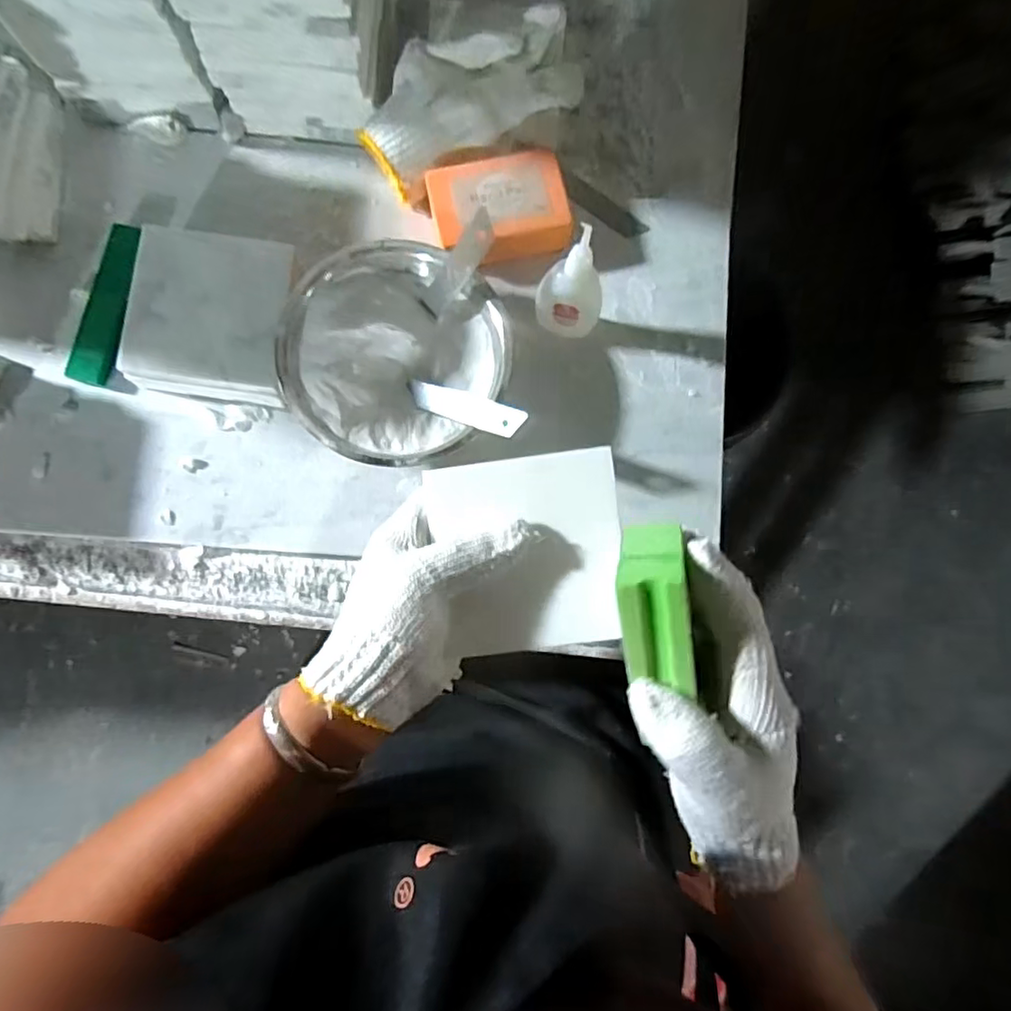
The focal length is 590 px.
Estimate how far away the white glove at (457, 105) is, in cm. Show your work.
Endpoints: (358, 139), (565, 10)
Real size ≈ 17.3 cm
Size in pixels = √((565 − 358)² + (139 − 10)²) = 244 px
Distance from the camera = focal length × real size / size in pixels = 590 × 17.3 / 244 = 41.8 cm
